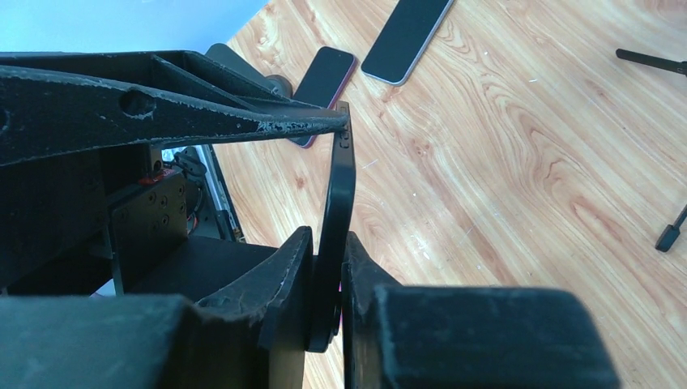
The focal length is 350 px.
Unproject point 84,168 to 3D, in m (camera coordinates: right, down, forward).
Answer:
(-0.085, -0.008, 0.115)

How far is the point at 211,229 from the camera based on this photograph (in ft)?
1.74

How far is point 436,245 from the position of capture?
375 mm

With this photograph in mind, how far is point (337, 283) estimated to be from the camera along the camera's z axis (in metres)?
0.11

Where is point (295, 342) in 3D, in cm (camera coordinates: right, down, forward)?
(-1.2, 4.1, 9.5)

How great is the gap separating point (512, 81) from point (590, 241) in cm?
18.3

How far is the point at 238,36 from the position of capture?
2.058 feet

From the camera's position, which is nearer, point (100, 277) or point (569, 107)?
point (100, 277)

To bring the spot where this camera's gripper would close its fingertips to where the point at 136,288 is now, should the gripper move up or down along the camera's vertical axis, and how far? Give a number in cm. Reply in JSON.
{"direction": "down", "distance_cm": 2.3}

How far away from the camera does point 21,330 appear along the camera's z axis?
3.2 centimetres

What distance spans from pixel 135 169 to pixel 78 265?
0.04 m

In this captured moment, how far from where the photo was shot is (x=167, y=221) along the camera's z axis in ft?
0.55

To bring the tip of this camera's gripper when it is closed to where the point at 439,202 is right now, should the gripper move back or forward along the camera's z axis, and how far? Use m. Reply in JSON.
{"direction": "forward", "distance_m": 0.236}

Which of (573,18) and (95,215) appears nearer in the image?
(95,215)

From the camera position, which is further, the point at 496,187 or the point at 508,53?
the point at 508,53

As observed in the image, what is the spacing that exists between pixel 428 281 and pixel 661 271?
193 millimetres

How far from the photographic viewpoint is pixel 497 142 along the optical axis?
1.219ft

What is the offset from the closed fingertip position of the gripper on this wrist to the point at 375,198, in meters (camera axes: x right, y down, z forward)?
(0.049, -0.010, 0.273)

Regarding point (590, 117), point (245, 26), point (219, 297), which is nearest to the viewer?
point (219, 297)

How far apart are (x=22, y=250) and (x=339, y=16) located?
0.52 m

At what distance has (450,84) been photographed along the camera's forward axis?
0.41 meters

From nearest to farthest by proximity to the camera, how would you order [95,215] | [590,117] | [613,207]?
1. [95,215]
2. [613,207]
3. [590,117]

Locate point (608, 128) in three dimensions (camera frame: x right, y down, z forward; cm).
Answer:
(25.5, -6.1, 32.7)

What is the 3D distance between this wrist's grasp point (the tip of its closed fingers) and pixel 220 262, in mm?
60

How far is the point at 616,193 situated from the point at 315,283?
32.8 centimetres

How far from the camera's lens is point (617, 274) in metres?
0.30

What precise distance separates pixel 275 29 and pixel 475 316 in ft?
2.08
